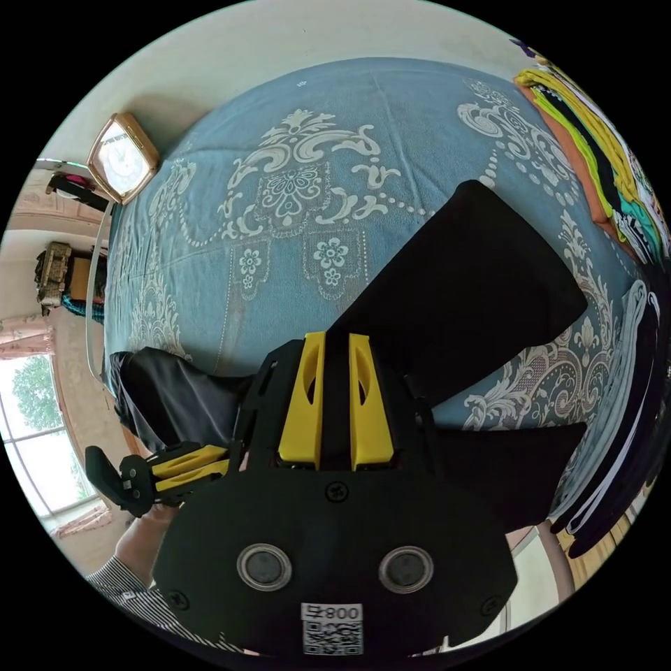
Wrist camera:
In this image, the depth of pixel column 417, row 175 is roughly 20 centimetres.
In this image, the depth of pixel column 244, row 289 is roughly 28 centimetres.
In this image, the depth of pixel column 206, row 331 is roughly 31 centimetres.
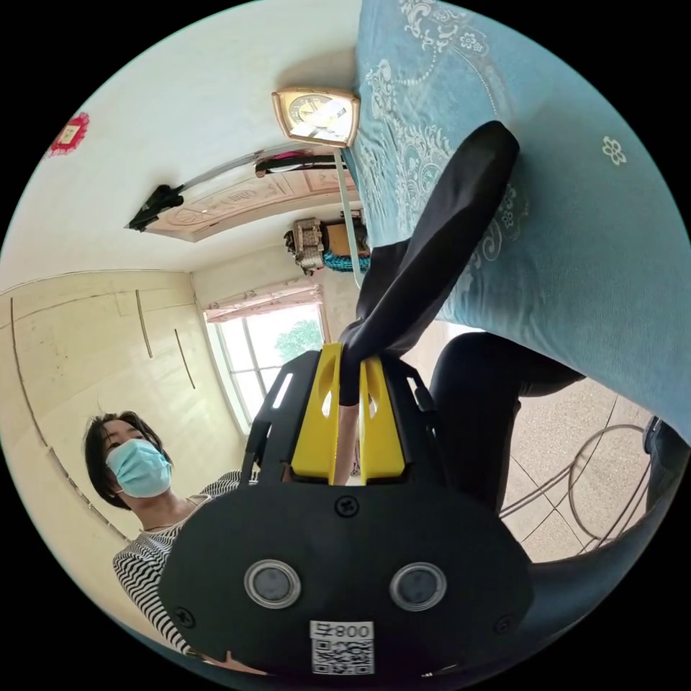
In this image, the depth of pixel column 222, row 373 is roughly 404 centimetres.
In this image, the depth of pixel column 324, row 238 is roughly 256 centimetres.
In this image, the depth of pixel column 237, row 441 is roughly 439 centimetres.
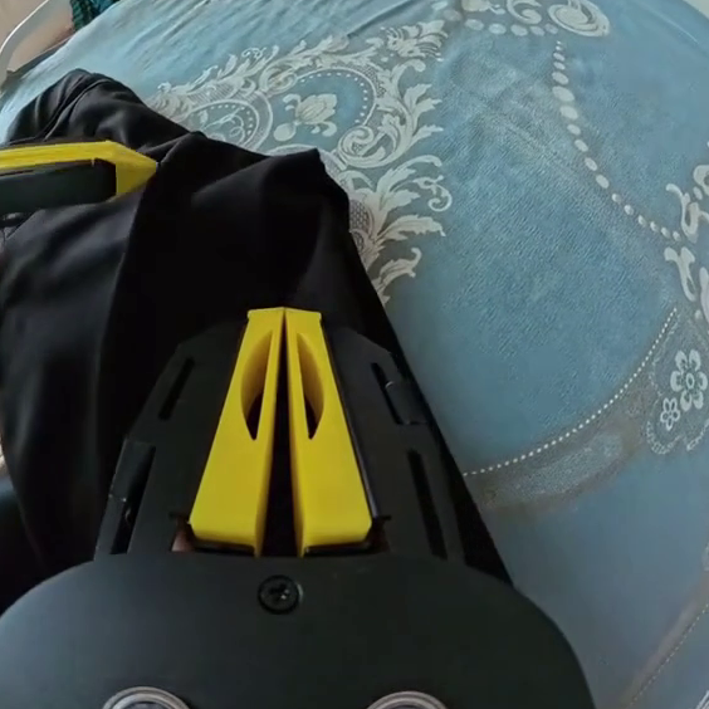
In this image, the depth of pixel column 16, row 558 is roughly 19 centimetres.
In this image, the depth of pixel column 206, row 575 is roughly 5 centimetres.
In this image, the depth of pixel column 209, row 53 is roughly 32 centimetres.
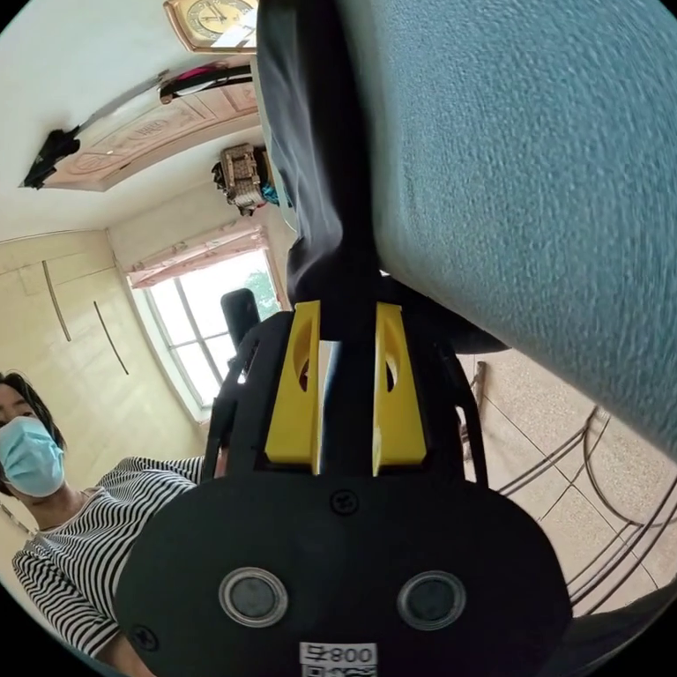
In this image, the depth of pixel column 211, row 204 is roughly 295 centimetres.
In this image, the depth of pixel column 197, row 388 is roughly 466 centimetres.
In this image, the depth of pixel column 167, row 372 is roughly 400 centimetres.
